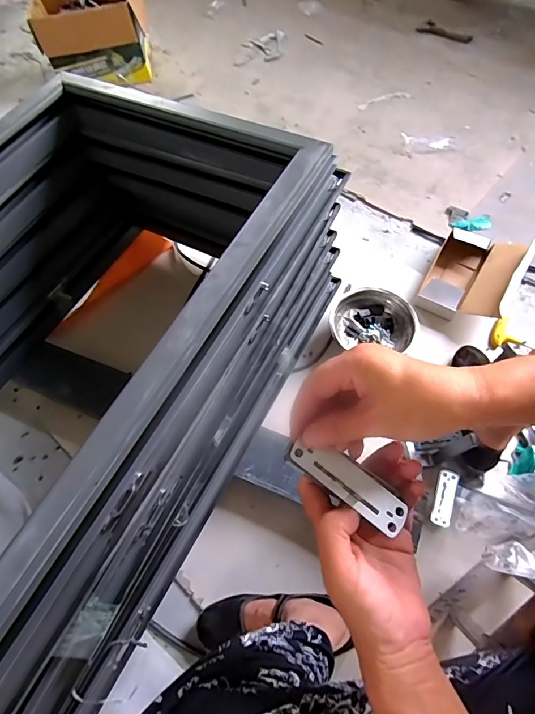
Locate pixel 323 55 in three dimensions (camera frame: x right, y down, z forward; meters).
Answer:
(0.213, -1.146, 1.511)

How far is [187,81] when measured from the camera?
1.471 meters

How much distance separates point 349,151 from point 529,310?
0.720 metres

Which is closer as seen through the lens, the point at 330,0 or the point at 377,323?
the point at 377,323

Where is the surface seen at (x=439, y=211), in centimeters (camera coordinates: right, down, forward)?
(46.4, -39.4, 108.3)

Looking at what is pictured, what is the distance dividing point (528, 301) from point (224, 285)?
805mm

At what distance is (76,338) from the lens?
951 mm

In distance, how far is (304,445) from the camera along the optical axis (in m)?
0.308

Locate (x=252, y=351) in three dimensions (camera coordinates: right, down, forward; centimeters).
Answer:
(-2.2, -0.8, 58.3)

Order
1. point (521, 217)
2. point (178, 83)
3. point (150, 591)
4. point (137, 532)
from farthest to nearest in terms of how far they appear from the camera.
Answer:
point (178, 83) > point (521, 217) > point (150, 591) > point (137, 532)

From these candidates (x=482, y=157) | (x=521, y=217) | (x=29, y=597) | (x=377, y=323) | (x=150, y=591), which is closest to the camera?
(x=29, y=597)

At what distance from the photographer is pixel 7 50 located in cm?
161.3

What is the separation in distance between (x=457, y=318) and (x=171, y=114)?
2.302 ft

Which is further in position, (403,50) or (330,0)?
(330,0)

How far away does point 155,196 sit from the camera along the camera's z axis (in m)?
0.864

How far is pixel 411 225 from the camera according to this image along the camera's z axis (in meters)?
1.069

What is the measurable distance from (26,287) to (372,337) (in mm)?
734

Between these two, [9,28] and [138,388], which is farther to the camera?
[9,28]

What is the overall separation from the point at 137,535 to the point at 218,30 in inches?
75.49

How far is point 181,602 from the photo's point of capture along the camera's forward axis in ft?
2.351

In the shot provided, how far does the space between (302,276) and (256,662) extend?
19.61 inches

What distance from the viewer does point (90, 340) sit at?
96.1 centimetres

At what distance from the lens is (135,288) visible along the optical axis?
99.9 cm
